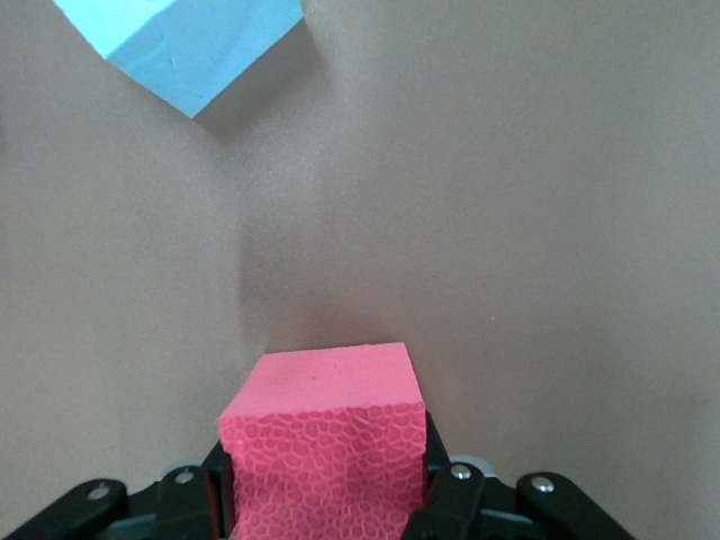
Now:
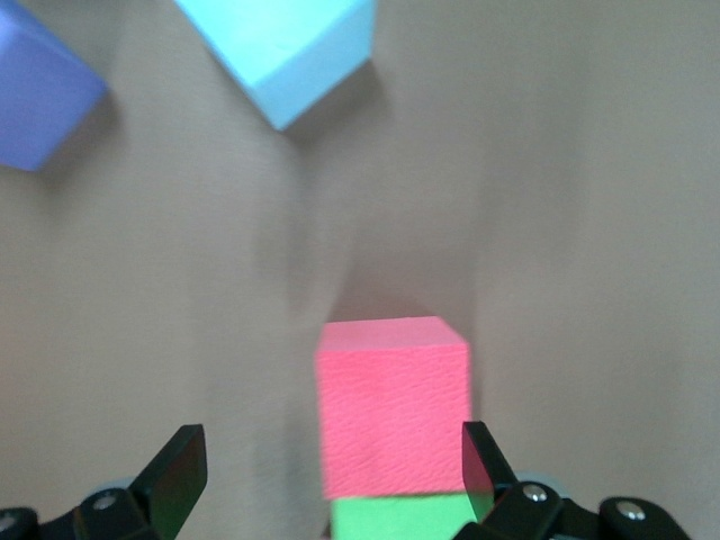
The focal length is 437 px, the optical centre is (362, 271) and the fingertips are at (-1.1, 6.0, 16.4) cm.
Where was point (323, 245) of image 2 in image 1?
[256, 260]
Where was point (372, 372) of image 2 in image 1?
[299, 442]
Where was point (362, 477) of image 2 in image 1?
out of view
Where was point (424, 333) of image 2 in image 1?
[376, 376]
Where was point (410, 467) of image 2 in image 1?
out of view
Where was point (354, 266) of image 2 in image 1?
[296, 285]
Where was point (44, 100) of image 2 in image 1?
out of view
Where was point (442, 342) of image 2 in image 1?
[394, 395]
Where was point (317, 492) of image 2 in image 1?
out of view
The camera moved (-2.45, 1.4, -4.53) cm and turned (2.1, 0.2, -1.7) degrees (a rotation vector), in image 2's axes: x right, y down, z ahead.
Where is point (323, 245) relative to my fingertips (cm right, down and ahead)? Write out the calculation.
Same point in image 1: (256, 260)
Lens distortion: small
Corrected for the turn = (256, 260) rotated by (-2.1, -0.2, 1.7) degrees = (255, 273)
Shift in x = 255 - 323 = -68 px
Pixels from centre = 255 - 362 = -107 px
Depth = (focal length * move right - pixels from centre * move ahead) / shift = (437 * (-2.45) - (-107) * (-4.53)) / (-68) = (-1070.65 - 484.71) / (-68) = -1555.36 / (-68) = 22.9 cm
Right of the camera = (x - centre x) * depth / focal length = (323 - 362) * 22.9 / 437 = -2.0 cm
Down from the camera = (y - centre y) * depth / focal length = (245 - 271) * 22.9 / 437 = -1.4 cm
Offset = (right, down, depth) - fingertips = (-2.0, -1.4, 22.9) - (-1.1, 6.0, 16.4) = (-0.9, -7.4, 6.5) cm
Between the fingers? no
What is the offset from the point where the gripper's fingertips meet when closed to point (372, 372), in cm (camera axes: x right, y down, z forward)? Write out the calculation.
Same point in image 1: (299, 442)
Lens distortion: small
Corrected for the turn = (299, 442) rotated by (-2.1, -0.2, 1.7) degrees = (291, 459)
Shift in y = 459 - 372 = 87 px
Pixels from centre = 459 - 271 = 188 px
Depth = (focal length * move down - pixels from centre * move ahead) / shift = (437 * 1.4 - 188 * (-4.53)) / 87 = (611.8 - (-851.64)) / 87 = 1463.44 / 87 = 16.8 cm
Right of the camera = (x - centre x) * depth / focal length = (372 - 362) * 16.8 / 437 = 0.4 cm
Down from the camera = (y - centre y) * depth / focal length = (372 - 271) * 16.8 / 437 = 3.9 cm
Offset = (right, down, depth) - fingertips = (0.4, 3.9, 16.8) - (-1.1, 6.0, 16.4) = (1.5, -2.1, 0.4) cm
Between the fingers? no
